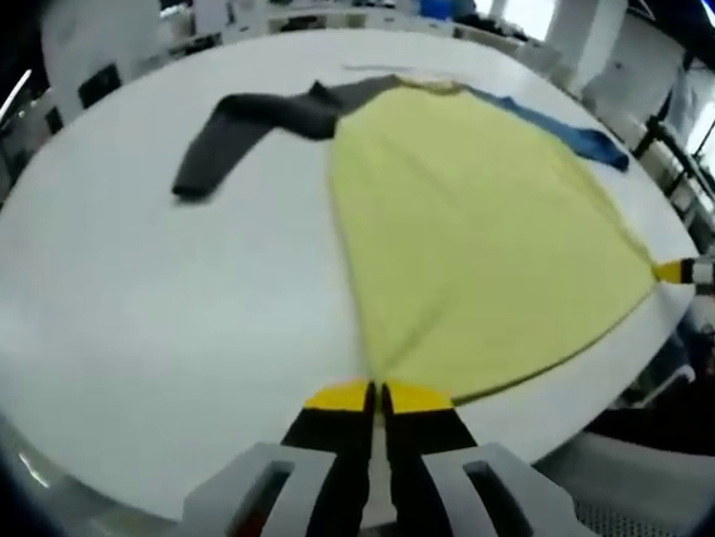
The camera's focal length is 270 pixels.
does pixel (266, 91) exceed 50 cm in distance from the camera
No.

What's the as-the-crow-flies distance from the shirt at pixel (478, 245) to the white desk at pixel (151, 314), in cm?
24.4 cm.

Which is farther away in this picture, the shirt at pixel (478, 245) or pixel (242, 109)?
Pixel (242, 109).

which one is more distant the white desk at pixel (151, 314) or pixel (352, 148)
Pixel (352, 148).

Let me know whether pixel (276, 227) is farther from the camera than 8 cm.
Yes.

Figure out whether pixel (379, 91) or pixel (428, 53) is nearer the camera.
Pixel (379, 91).

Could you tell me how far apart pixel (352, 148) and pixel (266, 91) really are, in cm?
22.8 cm.

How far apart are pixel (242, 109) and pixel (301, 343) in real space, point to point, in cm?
29.2 cm.

